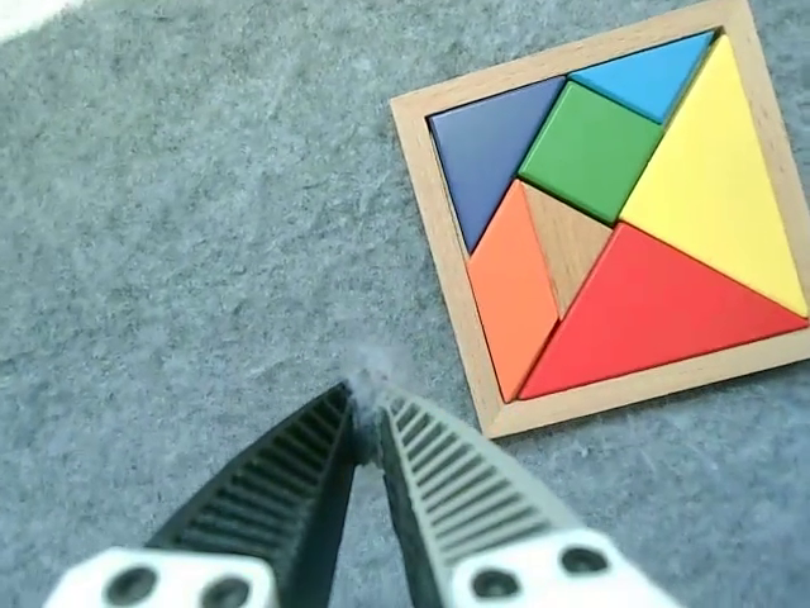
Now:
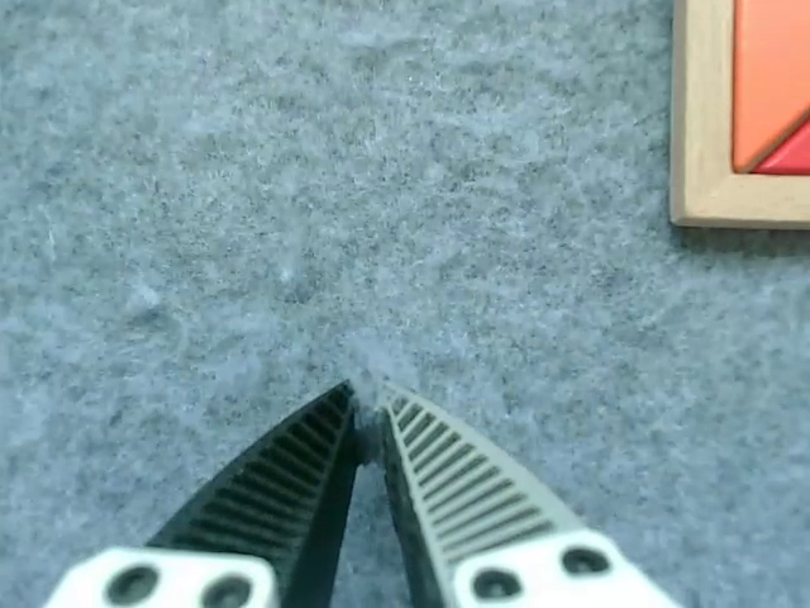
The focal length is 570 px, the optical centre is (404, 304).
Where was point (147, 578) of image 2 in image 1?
on the gripper
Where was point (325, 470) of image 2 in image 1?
on the gripper
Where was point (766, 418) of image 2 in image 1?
hidden
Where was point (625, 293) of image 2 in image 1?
hidden
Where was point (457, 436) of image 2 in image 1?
on the gripper
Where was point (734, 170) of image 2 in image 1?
[505, 402]
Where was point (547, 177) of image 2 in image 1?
hidden
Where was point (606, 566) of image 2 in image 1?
on the gripper
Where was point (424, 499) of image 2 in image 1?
on the gripper
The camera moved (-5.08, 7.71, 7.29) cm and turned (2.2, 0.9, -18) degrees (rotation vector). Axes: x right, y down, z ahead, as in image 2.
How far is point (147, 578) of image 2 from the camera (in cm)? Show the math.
Same point in image 1: it moves with the camera, so can't triangulate
Estimated depth ≈ 7.3 cm
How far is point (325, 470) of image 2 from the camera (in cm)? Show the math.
Same point in image 1: it moves with the camera, so can't triangulate
Estimated depth ≈ 10.1 cm
